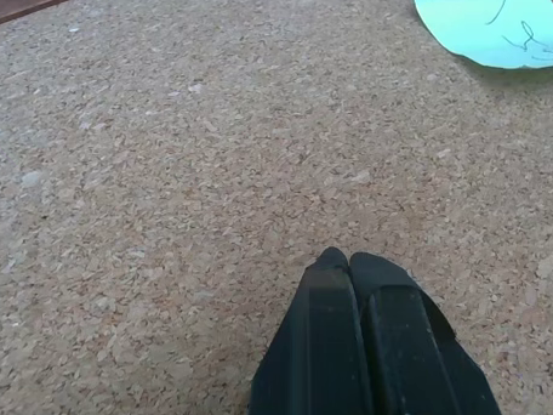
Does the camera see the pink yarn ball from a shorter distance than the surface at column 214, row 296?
not found
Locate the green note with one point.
column 503, row 13
